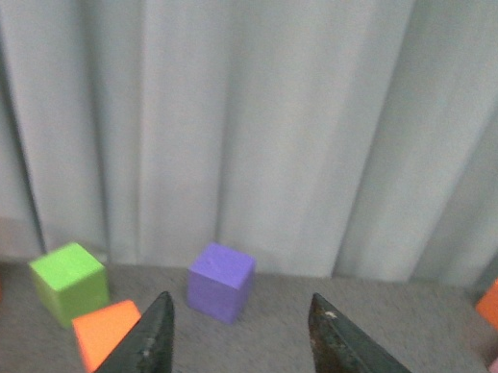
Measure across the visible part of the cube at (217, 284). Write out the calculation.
Actual size ≈ 8.2 cm
Edges: (207, 313), (231, 249)
Size in the image = √((231 − 207)² + (313 − 249)²) = 68 px
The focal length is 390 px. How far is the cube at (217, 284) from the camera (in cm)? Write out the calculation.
Distance from the camera = focal length × actual size ÷ size in the image = 390 × 8.2 ÷ 68 = 47.0 cm
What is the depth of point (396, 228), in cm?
48.9
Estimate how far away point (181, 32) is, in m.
0.345
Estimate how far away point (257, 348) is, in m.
0.431
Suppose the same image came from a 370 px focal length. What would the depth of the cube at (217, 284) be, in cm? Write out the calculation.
Distance from the camera = focal length × actual size ÷ size in the image = 370 × 8.2 ÷ 68 = 44.6 cm
